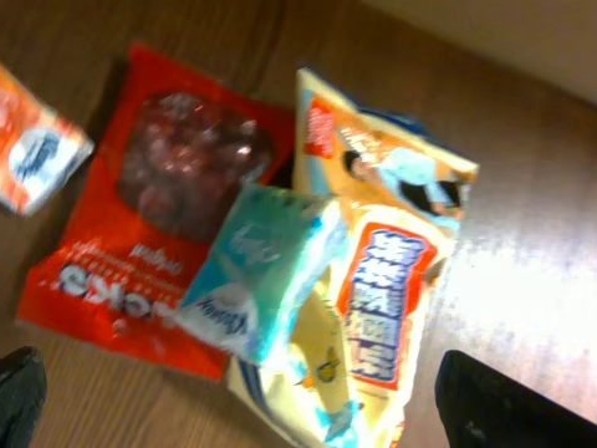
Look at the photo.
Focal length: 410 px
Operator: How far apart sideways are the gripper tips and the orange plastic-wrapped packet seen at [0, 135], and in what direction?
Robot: Left by 12.8 centimeters.
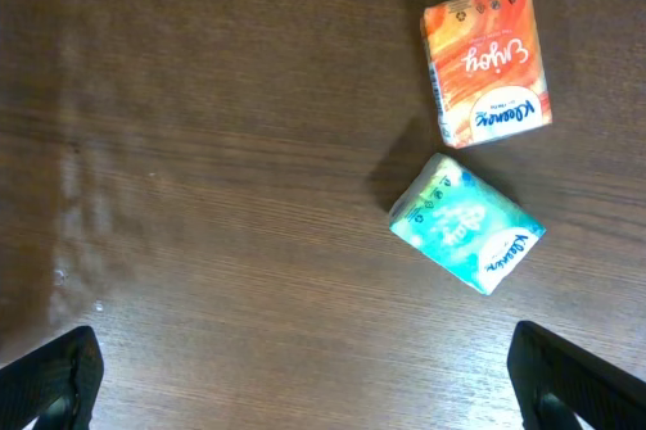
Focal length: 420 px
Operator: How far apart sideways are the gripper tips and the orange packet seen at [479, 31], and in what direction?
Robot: Right by 8.8 centimeters.
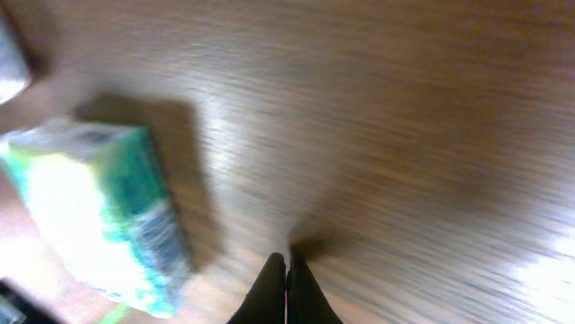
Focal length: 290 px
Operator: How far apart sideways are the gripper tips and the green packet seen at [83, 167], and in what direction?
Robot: Left by 5.7 centimeters.
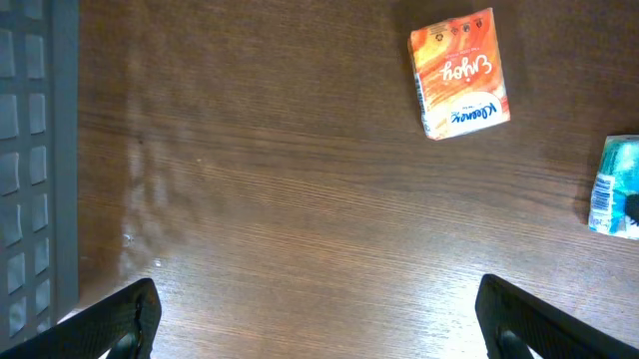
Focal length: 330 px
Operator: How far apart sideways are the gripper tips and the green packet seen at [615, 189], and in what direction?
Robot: Right by 21.8 centimeters.
